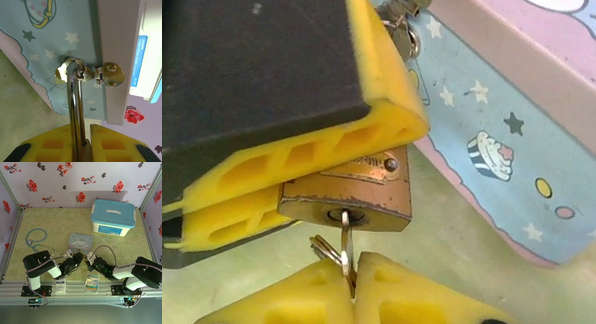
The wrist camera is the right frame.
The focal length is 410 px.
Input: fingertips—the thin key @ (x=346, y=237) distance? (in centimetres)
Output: Looks like 1.0 cm.
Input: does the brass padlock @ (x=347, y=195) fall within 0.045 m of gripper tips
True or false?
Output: True
